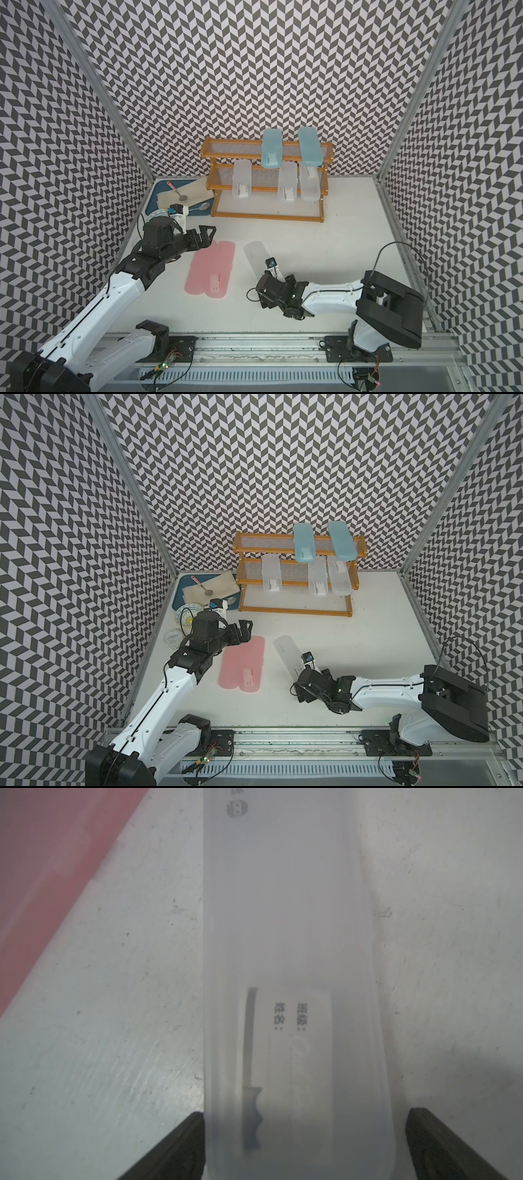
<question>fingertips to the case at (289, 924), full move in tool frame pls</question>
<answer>Left: 4 mm, up: 65 mm and forward: 54 mm</answer>
